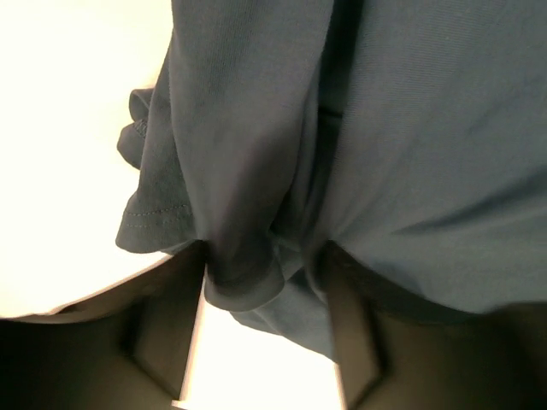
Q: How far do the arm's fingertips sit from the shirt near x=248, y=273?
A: 14 millimetres away.
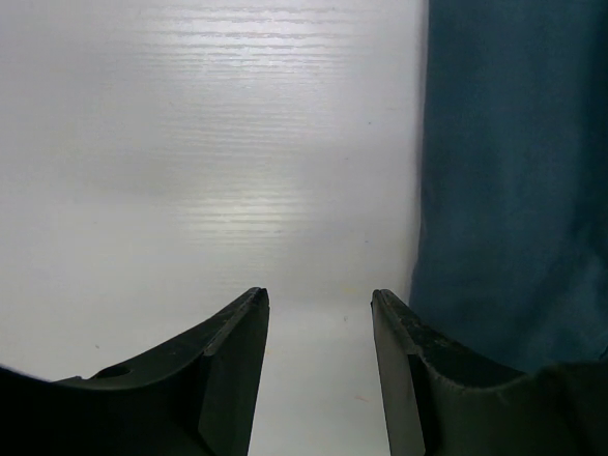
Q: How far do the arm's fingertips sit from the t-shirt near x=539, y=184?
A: 130 millimetres away.
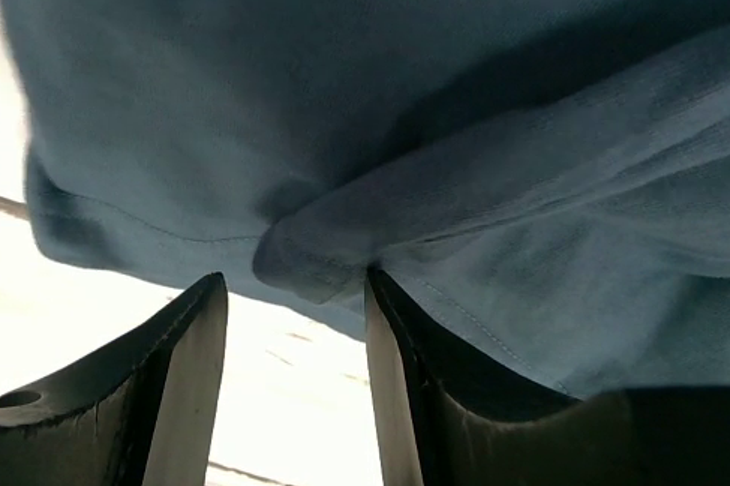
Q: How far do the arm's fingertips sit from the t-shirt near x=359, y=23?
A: 73 millimetres away.
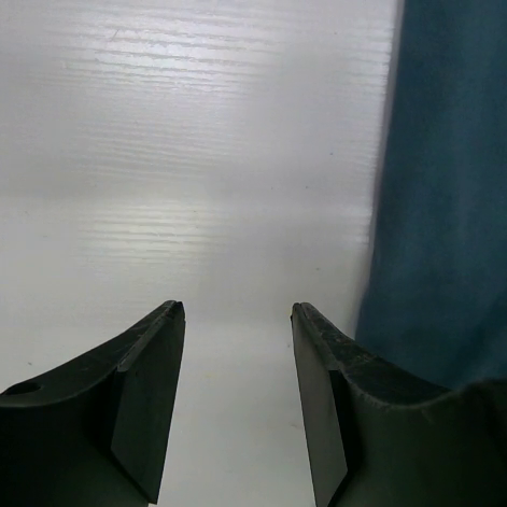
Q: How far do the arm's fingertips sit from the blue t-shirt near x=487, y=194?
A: 148 millimetres away.
